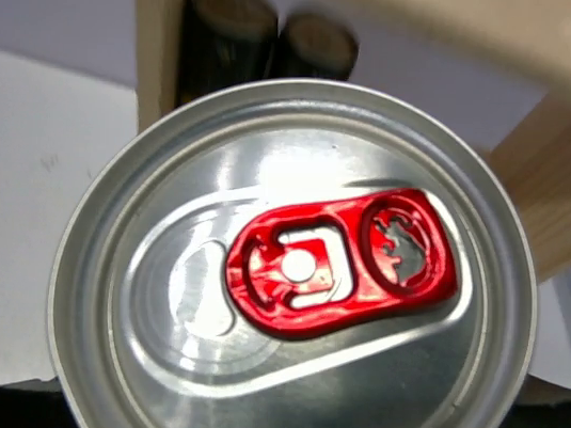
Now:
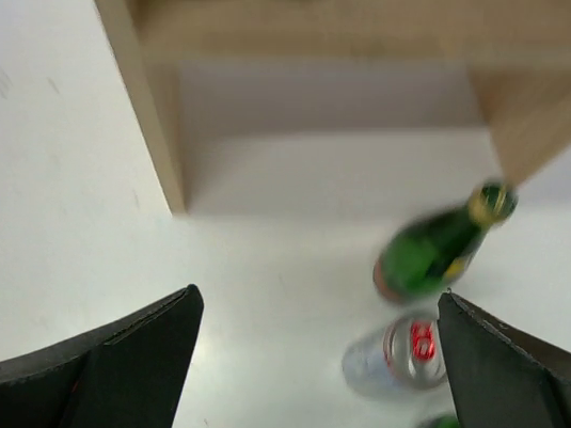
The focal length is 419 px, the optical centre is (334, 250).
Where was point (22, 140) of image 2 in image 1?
[48, 214]
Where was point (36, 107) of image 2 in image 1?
[68, 192]
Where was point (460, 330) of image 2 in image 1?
on the gripper
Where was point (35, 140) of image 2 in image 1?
[57, 217]
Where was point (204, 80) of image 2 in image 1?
hidden
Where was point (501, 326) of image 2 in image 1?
on the gripper
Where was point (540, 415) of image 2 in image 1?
on the gripper
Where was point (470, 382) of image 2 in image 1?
on the gripper
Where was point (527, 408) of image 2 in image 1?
on the gripper
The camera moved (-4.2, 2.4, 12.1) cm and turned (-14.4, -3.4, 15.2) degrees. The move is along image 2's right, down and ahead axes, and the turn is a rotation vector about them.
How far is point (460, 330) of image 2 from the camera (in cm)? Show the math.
Match in image 1: it moves with the camera, so can't triangulate
Depth by eye ≈ 12.4 cm
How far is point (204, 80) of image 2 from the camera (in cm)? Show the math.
Match in image 1: hidden, so can't triangulate
Depth by eye ≈ 46.6 cm
